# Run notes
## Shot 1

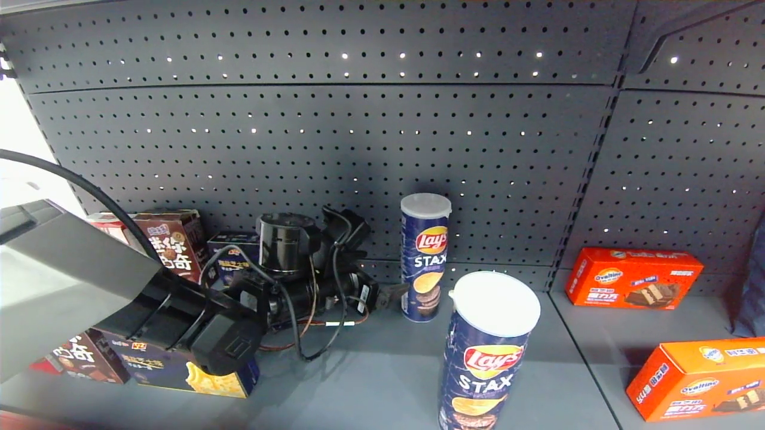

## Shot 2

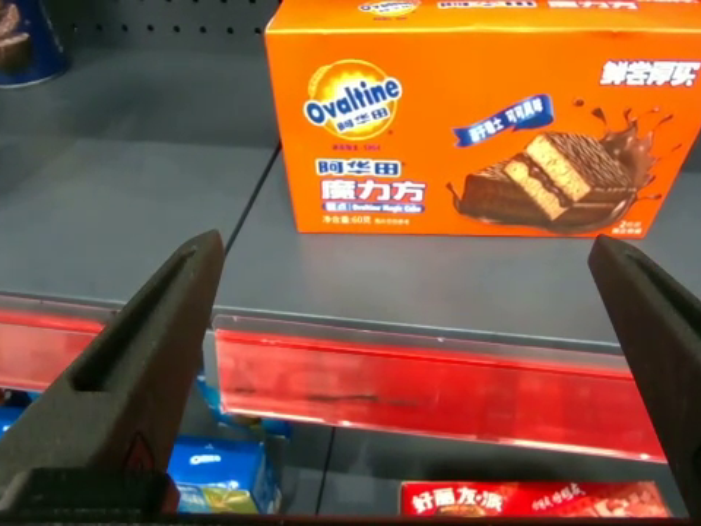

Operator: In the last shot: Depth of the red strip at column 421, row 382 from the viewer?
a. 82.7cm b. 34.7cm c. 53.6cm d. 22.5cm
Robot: d
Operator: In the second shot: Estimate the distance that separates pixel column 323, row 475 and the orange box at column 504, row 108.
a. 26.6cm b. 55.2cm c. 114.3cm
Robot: b
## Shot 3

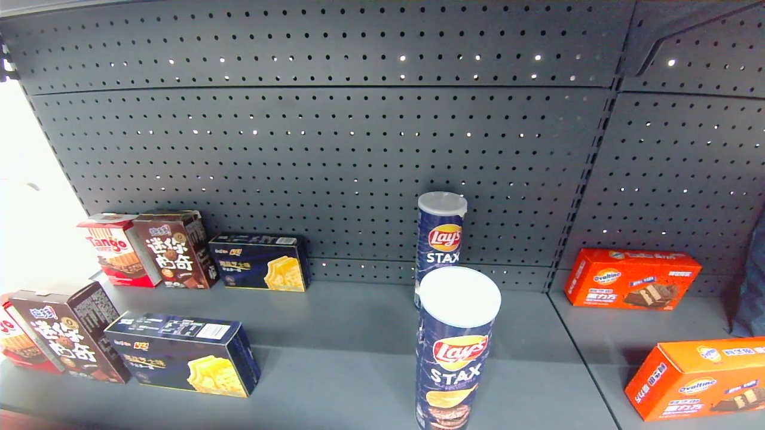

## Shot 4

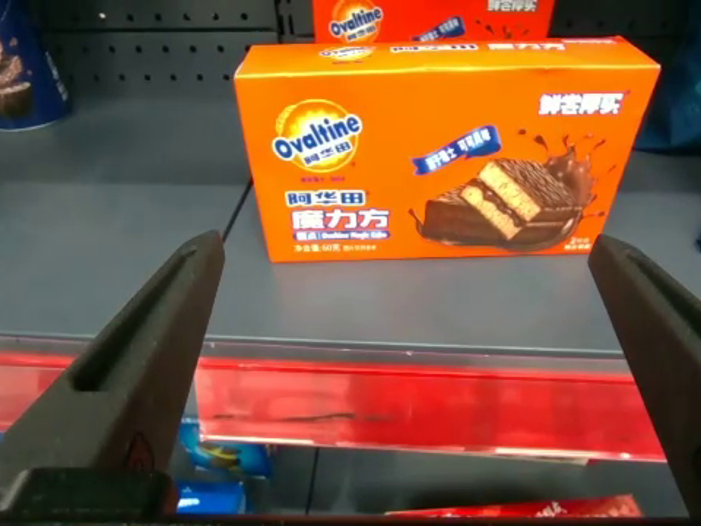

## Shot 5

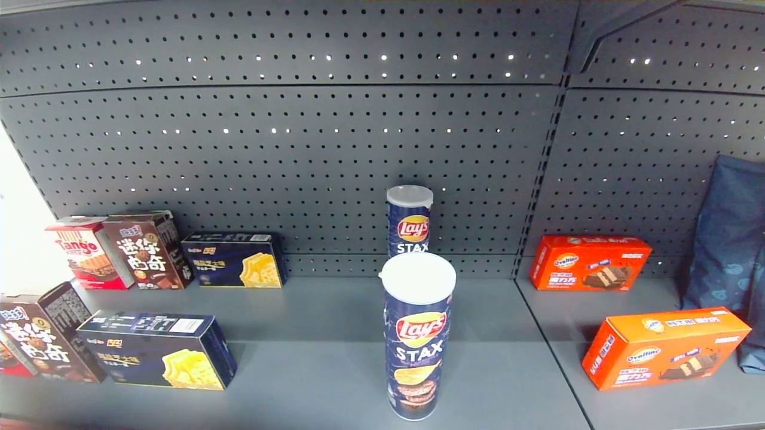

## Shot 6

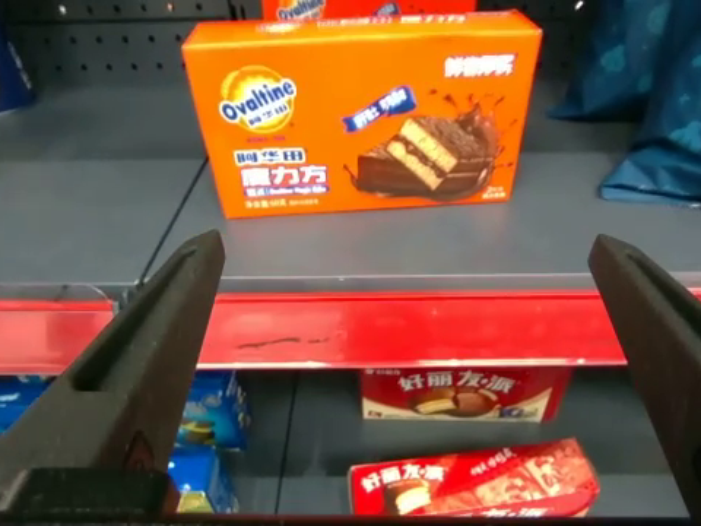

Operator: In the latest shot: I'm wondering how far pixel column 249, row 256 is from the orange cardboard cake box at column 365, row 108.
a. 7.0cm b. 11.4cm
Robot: b
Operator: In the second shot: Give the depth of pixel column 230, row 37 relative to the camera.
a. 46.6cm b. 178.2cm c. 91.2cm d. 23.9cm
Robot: a
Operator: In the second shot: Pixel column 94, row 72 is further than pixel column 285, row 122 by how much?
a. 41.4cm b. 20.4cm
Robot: b
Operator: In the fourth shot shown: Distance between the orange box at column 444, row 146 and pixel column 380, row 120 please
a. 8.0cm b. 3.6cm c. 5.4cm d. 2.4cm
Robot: b
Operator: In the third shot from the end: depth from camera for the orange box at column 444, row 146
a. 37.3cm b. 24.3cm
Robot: b
